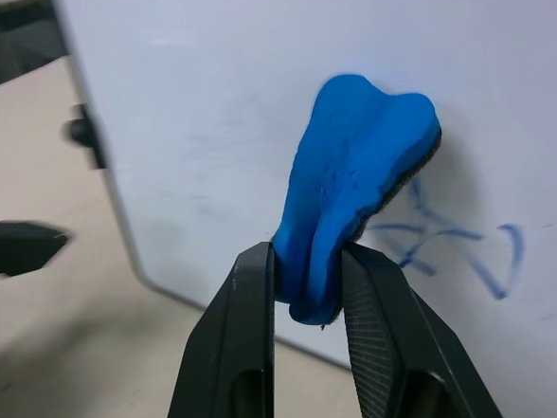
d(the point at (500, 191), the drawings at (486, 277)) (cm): 3
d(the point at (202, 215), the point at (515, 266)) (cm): 13
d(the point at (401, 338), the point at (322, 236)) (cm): 4
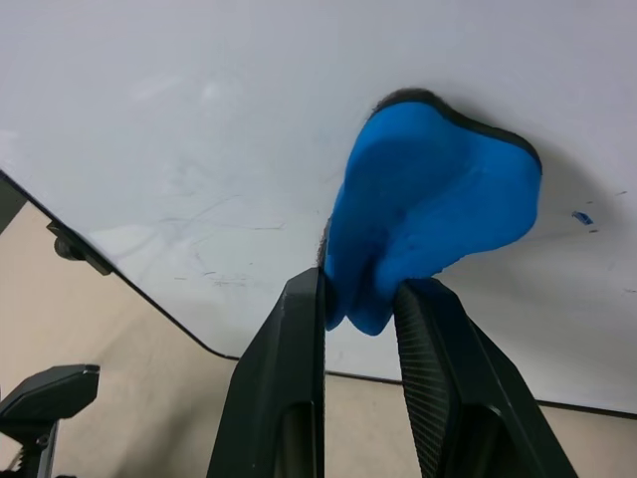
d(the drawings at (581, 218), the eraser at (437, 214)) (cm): 3
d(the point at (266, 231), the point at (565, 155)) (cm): 7
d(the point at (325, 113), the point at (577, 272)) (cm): 7
